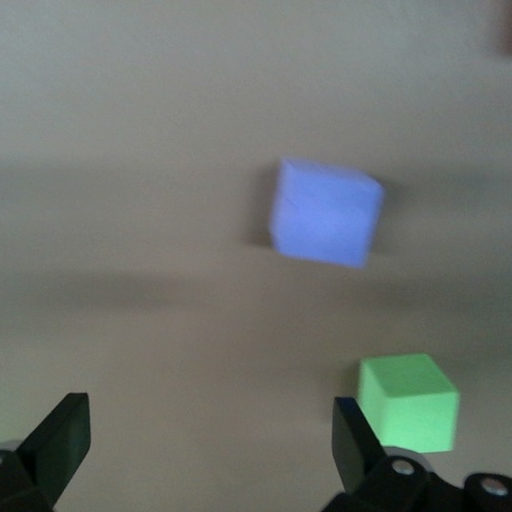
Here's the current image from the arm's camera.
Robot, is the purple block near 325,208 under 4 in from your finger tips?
No

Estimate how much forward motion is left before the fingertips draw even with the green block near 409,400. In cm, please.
16.0 cm

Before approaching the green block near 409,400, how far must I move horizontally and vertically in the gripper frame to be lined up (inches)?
5.8 in right, 2.5 in down

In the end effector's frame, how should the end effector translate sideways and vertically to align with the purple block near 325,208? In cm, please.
6.7 cm right, 8.7 cm up

